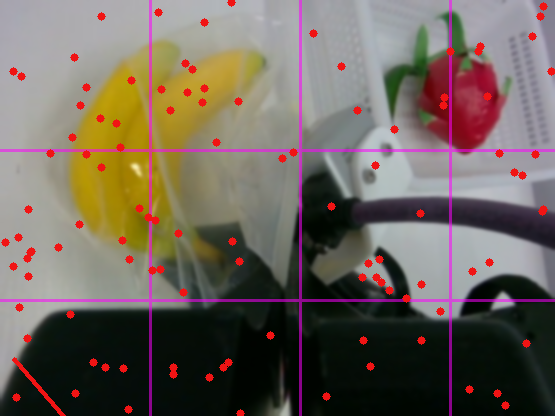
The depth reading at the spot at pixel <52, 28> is 269 millimetres.
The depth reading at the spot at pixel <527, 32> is 474 millimetres.
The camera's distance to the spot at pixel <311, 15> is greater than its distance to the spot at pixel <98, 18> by 119 millimetres.
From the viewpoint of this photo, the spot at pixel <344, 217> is 114 millimetres away.
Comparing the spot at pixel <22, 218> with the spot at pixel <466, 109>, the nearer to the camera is the spot at pixel <22, 218>.
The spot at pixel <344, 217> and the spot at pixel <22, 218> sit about 244 millimetres from each other.
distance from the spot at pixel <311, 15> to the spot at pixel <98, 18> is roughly 238 millimetres
